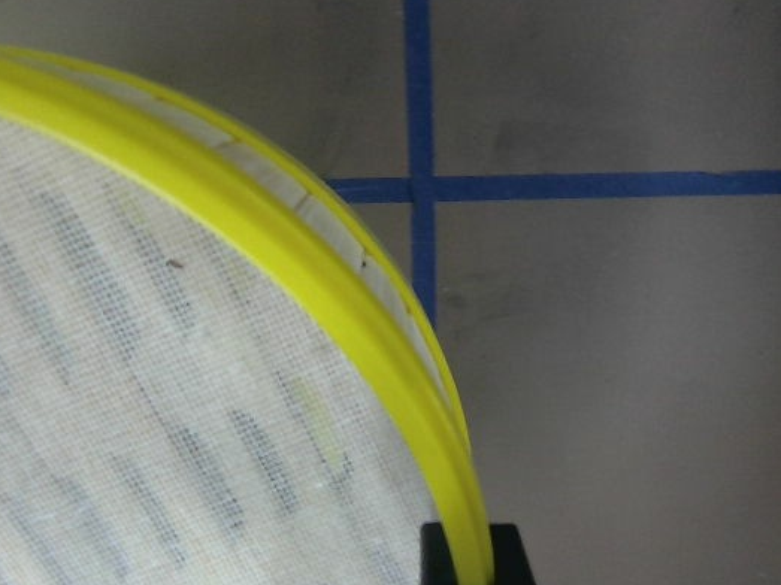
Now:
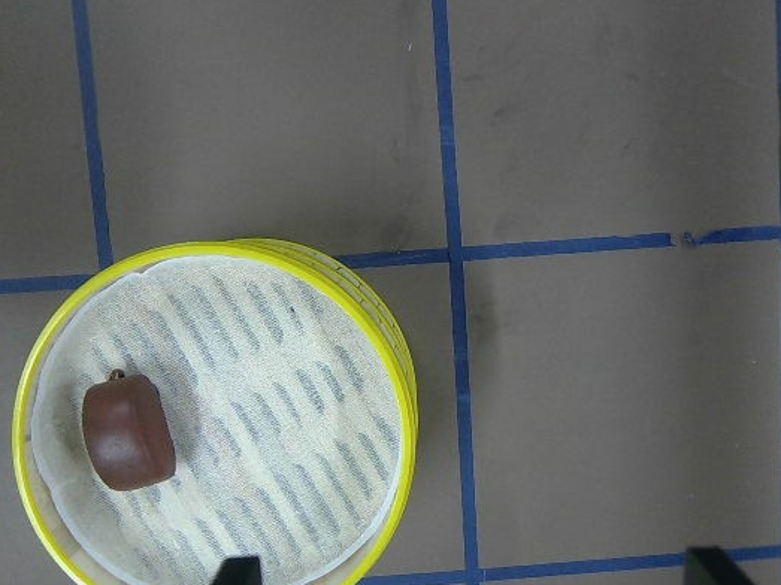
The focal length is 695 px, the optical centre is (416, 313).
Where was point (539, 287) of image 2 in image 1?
[563, 251]
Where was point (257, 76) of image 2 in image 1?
out of view
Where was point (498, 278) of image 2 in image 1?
[494, 233]
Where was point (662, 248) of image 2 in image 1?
[774, 196]
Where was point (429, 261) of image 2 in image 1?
[375, 199]
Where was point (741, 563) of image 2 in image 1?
out of view
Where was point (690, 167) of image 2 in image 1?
out of view
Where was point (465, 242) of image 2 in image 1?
[440, 169]
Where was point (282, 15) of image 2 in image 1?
out of view
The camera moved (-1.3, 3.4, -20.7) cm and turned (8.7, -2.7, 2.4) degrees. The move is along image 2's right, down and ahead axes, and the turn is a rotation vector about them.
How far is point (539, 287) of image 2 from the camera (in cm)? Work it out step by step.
In image 1: (563, 251)
Lens distortion: small
Corrected for the turn = (563, 251) rotated by (-8.7, 2.7, -2.4) degrees = (597, 350)
Shift in y = 350 - 287 = 63 px
Pixels from centre = 350 - 313 = 37 px
Depth = (focal length × move down - pixels from centre × move ahead) / shift = (695 × 3.4 - 37 × (-20.7)) / 63 = (2363 - (-765.9)) / 63 = 3128.9 / 63 = 49.7 cm
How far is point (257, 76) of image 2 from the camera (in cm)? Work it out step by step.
In image 1: out of view, so can't triangulate
Depth ≈ 47.1 cm
